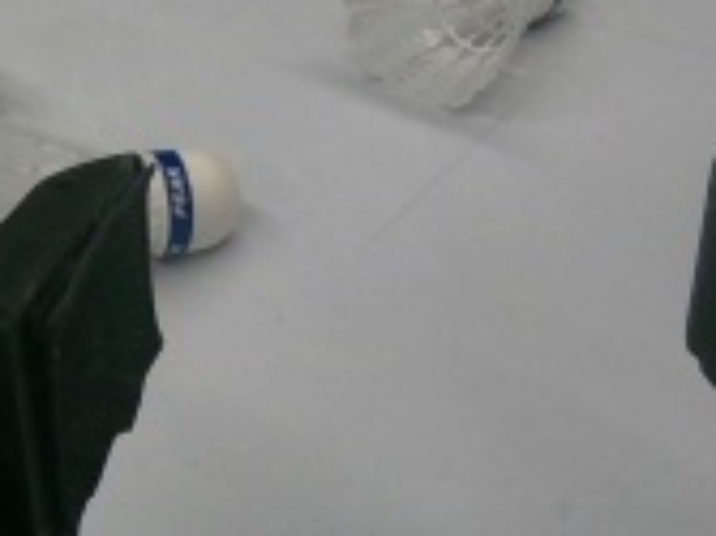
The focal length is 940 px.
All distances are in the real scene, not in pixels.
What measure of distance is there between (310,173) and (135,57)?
0.095 m

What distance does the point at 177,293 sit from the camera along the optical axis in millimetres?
224

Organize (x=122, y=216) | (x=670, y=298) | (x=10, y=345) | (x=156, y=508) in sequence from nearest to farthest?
(x=10, y=345) → (x=122, y=216) → (x=156, y=508) → (x=670, y=298)

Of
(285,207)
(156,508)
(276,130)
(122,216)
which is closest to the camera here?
(122,216)

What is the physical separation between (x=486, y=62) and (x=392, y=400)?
0.381 feet

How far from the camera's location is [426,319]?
0.695 ft

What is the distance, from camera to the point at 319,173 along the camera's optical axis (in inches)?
10.08

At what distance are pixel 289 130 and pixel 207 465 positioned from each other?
118 mm

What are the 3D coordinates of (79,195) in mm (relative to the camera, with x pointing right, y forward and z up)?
(-27, 89, 7)

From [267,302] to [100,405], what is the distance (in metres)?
0.136

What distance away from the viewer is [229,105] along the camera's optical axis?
28.6 cm

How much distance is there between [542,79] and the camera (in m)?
0.284

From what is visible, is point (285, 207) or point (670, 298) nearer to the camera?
point (670, 298)

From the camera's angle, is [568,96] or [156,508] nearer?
[156,508]

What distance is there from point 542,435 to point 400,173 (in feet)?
0.304

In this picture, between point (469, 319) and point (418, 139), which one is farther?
point (418, 139)

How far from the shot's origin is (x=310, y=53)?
305mm

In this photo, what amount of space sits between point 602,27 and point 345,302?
0.150 meters

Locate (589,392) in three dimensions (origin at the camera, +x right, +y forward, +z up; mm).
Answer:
(47, 193, -25)

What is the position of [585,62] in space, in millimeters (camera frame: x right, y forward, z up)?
(72, 291, 65)

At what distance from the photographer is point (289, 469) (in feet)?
0.604

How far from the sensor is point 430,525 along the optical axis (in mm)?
173

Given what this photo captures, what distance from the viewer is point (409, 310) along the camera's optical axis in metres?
0.214
